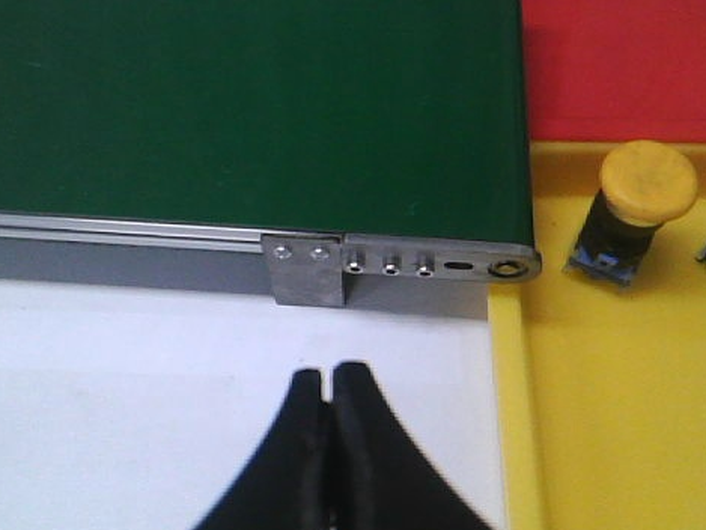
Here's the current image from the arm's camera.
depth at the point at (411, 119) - 0.323 metres
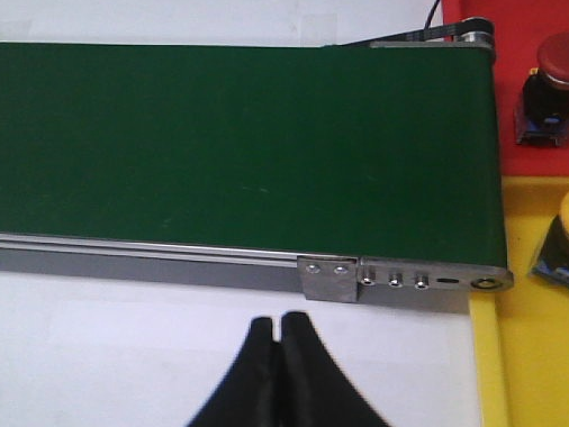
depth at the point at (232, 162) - 0.341 metres
